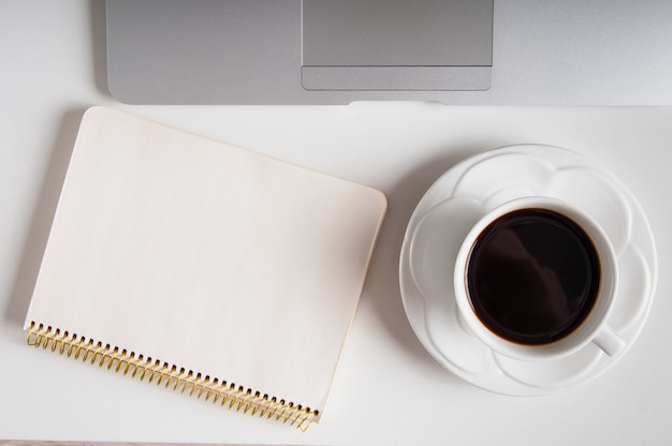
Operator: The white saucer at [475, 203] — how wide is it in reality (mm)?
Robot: 145 mm
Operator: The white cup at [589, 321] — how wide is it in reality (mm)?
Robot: 86 mm
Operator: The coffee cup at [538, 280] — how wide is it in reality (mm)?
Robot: 90 mm
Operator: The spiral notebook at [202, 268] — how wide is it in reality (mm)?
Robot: 186 mm
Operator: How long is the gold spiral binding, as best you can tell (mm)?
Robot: 179 mm
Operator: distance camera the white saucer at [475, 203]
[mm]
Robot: 609 mm
